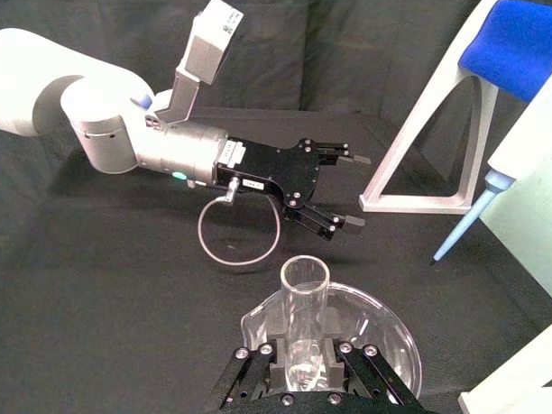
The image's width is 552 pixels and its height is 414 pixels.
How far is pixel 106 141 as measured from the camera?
33.6cm

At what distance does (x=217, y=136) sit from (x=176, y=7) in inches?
17.09

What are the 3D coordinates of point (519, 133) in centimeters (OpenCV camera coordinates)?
(17.9, -5.4, 25.9)

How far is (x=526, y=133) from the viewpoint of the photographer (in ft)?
0.84

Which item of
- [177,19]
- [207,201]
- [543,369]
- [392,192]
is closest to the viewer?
[543,369]

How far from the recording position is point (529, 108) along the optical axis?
25.7cm

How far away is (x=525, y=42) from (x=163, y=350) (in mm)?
414

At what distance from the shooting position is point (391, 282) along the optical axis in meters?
0.40

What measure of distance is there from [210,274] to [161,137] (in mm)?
151

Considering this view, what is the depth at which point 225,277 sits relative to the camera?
1.245 feet

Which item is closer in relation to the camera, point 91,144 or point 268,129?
point 91,144

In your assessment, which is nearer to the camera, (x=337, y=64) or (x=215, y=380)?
(x=215, y=380)

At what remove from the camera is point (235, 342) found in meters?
0.32

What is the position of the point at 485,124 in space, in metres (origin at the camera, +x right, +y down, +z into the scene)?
(0.258, -0.102, 0.434)

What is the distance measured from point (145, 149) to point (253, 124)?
391mm

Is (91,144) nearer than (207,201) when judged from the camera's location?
Yes

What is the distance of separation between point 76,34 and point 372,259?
0.67m

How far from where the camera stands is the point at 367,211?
0.50m

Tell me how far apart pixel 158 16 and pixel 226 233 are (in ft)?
1.52

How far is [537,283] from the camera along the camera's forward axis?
16.31 inches

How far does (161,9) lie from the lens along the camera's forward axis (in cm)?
63.8

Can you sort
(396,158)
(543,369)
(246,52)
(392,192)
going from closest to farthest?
(543,369)
(396,158)
(392,192)
(246,52)

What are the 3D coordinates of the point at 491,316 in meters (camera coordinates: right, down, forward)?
(0.229, 0.116, 0.375)
